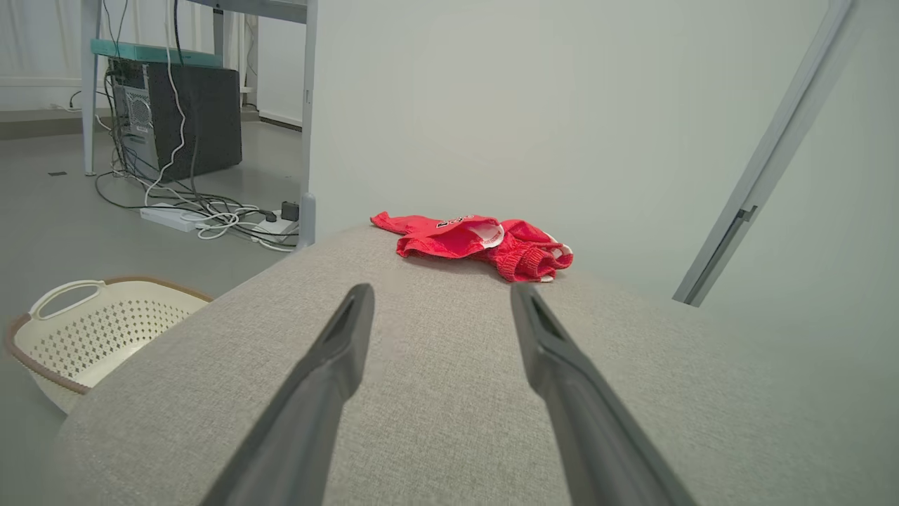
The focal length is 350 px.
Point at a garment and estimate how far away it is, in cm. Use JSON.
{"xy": [510, 244], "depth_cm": 44.5}
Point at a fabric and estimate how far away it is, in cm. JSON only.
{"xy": [766, 417], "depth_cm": 29.9}
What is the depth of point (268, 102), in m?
3.030
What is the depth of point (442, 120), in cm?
81.1
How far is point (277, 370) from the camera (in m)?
0.258
